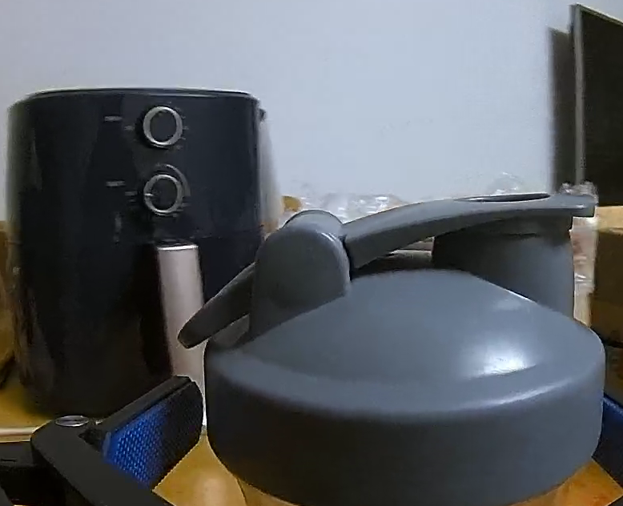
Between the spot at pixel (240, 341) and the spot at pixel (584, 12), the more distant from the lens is the spot at pixel (584, 12).
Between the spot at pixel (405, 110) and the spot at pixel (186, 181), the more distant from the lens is the spot at pixel (405, 110).
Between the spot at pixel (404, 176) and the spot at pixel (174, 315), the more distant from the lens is the spot at pixel (404, 176).
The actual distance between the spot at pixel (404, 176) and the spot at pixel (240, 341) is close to 44.7 inches.
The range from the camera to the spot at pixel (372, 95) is 45.5 inches.
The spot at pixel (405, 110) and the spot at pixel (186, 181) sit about 30.9 inches from each other.
